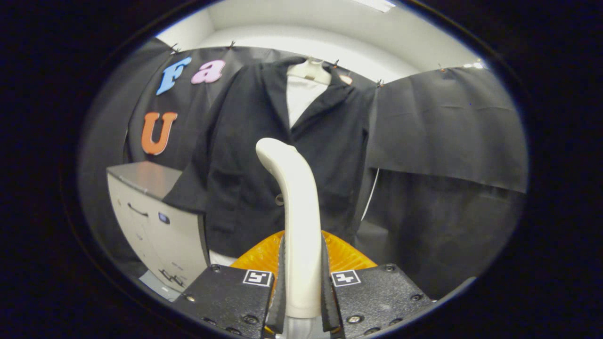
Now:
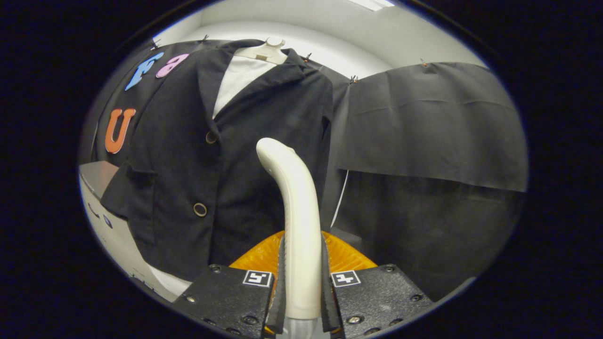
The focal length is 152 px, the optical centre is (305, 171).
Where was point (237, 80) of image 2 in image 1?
[298, 100]
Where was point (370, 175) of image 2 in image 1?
[397, 173]
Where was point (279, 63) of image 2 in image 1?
[326, 84]
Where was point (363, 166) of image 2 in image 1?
[392, 165]
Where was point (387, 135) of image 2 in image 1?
[412, 138]
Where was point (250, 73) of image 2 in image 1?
[307, 93]
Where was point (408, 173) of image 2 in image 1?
[429, 172]
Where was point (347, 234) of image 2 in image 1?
[376, 227]
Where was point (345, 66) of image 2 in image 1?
[370, 69]
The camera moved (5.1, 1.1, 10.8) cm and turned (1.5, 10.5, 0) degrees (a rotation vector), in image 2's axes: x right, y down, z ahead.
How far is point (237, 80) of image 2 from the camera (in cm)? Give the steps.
In image 1: (298, 100)
Lens distortion: too large to triangulate
Depth by eye ≈ 20.7 cm
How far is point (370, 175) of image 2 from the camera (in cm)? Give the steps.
In image 1: (397, 173)
Lens distortion: too large to triangulate
Depth by eye ≈ 69.7 cm
